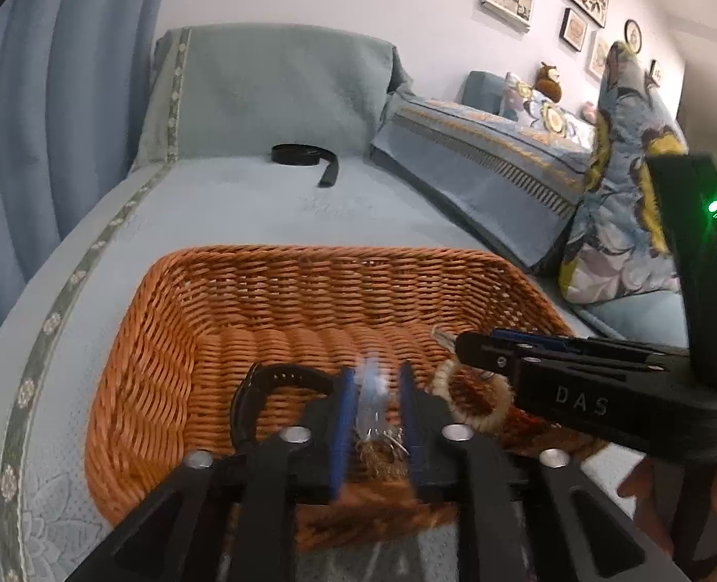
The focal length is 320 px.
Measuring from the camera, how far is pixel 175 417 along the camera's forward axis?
0.152m

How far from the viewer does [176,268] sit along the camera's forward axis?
0.199 m

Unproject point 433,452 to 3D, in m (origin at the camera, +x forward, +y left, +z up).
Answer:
(0.069, -0.018, -0.040)

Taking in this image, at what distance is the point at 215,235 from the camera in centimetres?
37.8

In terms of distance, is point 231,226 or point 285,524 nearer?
point 285,524

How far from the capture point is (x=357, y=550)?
0.405ft

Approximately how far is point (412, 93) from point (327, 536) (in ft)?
3.749

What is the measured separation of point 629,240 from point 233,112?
0.980 meters

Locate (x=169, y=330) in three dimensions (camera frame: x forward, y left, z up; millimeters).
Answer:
(181, 124, -25)

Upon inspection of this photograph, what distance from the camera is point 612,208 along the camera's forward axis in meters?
0.295

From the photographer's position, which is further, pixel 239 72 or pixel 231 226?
pixel 239 72

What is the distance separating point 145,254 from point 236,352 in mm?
226

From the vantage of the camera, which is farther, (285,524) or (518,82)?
(518,82)

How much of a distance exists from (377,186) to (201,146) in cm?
55.4

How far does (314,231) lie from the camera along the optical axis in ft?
1.374

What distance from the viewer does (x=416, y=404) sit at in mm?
89

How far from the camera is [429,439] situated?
7.4 centimetres

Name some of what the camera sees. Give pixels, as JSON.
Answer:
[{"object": "blurred pale blue clip", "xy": [371, 382]}]
